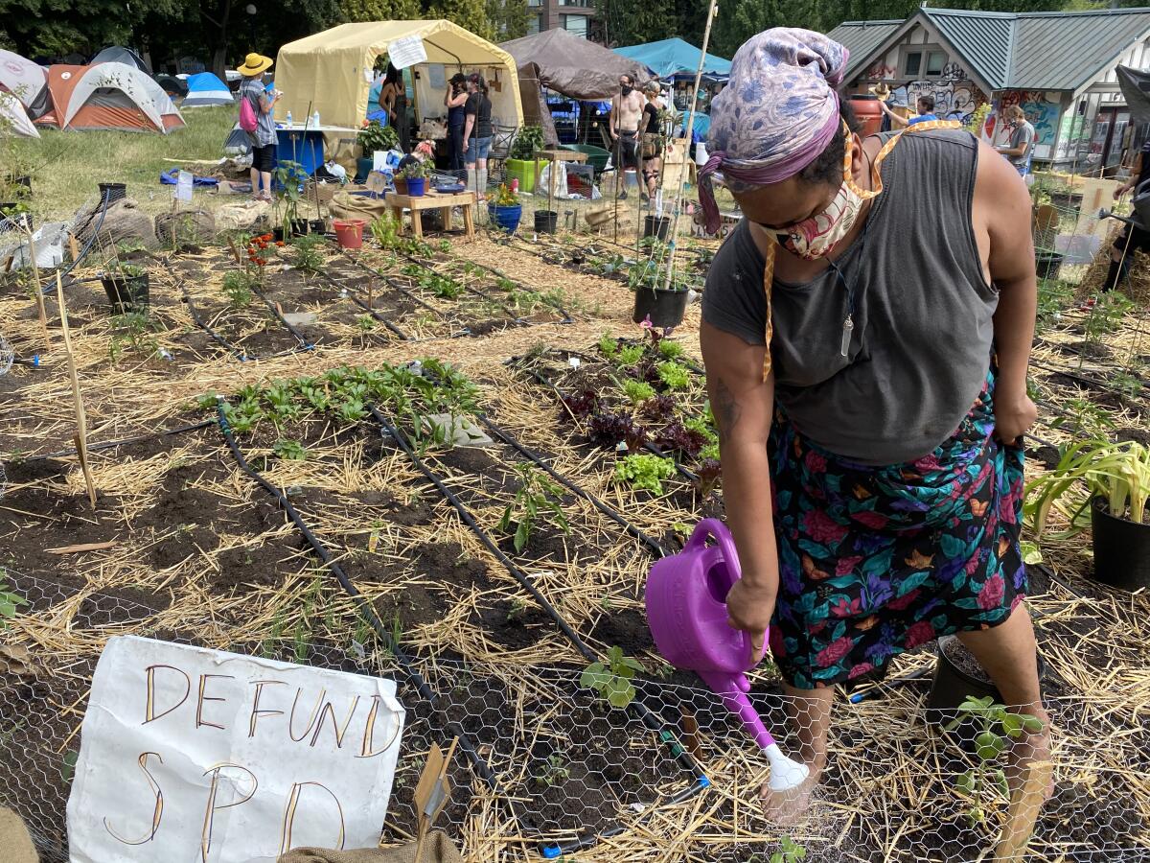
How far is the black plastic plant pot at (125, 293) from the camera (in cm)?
532.8
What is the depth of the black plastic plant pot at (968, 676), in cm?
211.5
